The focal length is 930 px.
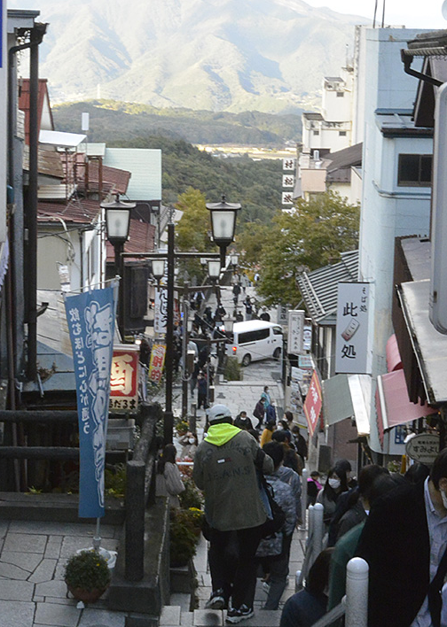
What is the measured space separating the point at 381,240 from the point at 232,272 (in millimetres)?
44340

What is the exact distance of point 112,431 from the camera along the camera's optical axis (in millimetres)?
13543

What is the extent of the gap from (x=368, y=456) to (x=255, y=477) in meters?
15.5

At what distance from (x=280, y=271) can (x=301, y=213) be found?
3.13 metres

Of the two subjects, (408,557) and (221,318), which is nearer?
(408,557)

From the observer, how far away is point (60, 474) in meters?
15.1

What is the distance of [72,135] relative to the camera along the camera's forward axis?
29851mm

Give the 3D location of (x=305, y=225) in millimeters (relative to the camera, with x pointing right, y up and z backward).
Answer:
(3351, 3603, -38113)

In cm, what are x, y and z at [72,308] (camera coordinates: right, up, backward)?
(-136, 4, -833)

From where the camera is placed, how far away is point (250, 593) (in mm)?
8267

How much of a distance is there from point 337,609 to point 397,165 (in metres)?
18.6

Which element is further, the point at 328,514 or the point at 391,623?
the point at 328,514

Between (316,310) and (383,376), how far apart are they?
12440 mm

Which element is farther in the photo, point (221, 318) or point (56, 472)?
point (221, 318)

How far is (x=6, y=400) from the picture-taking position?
13.0m

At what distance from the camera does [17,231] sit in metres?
14.1

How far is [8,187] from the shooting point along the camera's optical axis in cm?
1366

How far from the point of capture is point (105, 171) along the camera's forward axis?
45580 millimetres

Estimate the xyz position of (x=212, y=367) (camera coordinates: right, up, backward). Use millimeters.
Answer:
(-527, -2549, -44186)

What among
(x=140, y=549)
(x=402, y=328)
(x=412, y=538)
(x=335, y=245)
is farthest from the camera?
(x=335, y=245)

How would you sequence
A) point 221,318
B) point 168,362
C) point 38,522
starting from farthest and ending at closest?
point 221,318 > point 168,362 > point 38,522

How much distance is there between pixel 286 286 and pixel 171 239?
71.6 ft

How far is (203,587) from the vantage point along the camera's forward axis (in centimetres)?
1125
